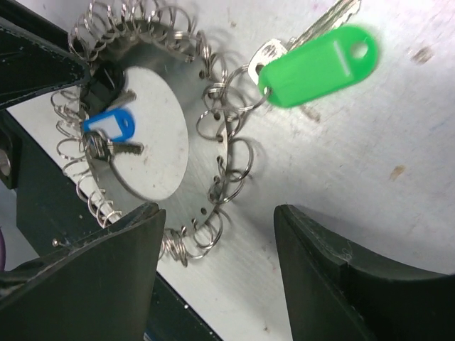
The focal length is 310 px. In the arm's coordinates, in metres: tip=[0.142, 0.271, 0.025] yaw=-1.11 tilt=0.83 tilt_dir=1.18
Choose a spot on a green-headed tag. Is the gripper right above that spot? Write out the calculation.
Green-headed tag: at (331, 62)
Going straight down, the gripper lands at: (241, 194)
Offset right in the image: about 0.044 m
Offset up in the image: about 0.066 m
Image right, in the arm's axes = (cos(yaw), sin(yaw)) = (cos(-1.11), sin(-1.11)) = (0.445, -0.896)
Image up, in the arm's axes = (-sin(yaw), cos(yaw)) = (0.896, 0.445)
Move = offset right * image right + offset up * image up = 0.044 * (0.445, -0.896) + 0.066 * (0.896, 0.445) = (0.079, -0.010) m
Target = tip + move = (0.142, 0.271) + (0.079, -0.010) = (0.221, 0.261) m
Distance to move = sqrt(0.079^2 + (-0.010)^2) = 0.080 m
Lined up (within 0.02 m)? 0.080 >= 0.02, so no
